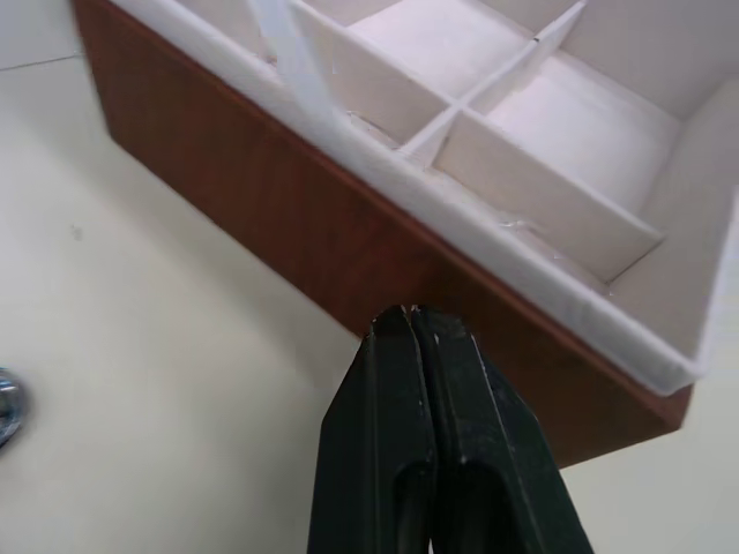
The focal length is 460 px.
Point (308, 375) and point (210, 74): which one is nearer to the camera?
(A) point (210, 74)
(B) point (308, 375)
Answer: A
Quick one: depth of point (410, 382)?
(A) 1.8 inches
(B) 3.6 inches
(C) 1.3 inches
(D) 2.6 inches
Answer: D
What's the as-the-crow-flies distance from point (308, 375) to point (94, 17)?
(A) 7.4 inches
(B) 4.0 inches
(C) 13.7 inches
Answer: B
Determine the distance from point (236, 479) to point (210, 74).
(A) 13.5 inches
(B) 7.0 inches
(C) 3.6 inches
Answer: C
Report the depth value at point (572, 236).
(A) 2.8 inches
(B) 6.0 inches
Answer: B
Estimate the distance from the camera to point (94, 17).
(A) 4.3 inches
(B) 2.0 inches
(C) 2.9 inches
Answer: A
